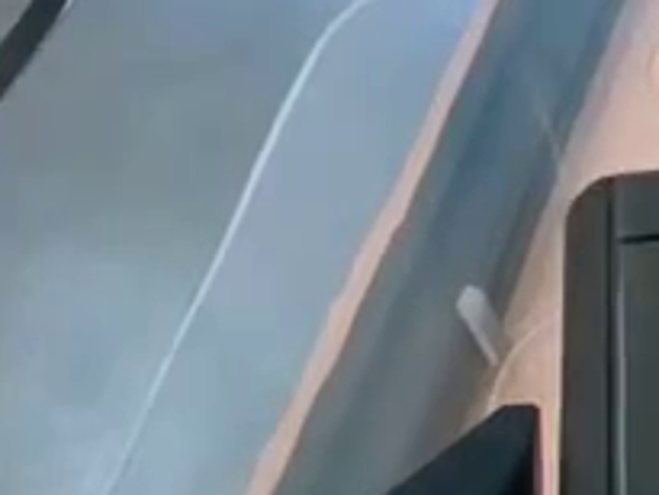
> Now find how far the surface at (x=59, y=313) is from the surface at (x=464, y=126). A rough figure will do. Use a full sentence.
The real-world distance between the surface at (x=464, y=126) and the surface at (x=59, y=313) is approximately 1387 millimetres.
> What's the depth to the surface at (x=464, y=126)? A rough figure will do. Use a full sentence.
The distance between the lens and the surface at (x=464, y=126) is 174 millimetres.
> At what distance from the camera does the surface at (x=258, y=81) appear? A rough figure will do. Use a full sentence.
The distance between the lens and the surface at (x=258, y=81) is 1633 millimetres.
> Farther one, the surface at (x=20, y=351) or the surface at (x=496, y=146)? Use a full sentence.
Between the surface at (x=20, y=351) and the surface at (x=496, y=146), the greater distance from the camera belongs to the surface at (x=20, y=351).
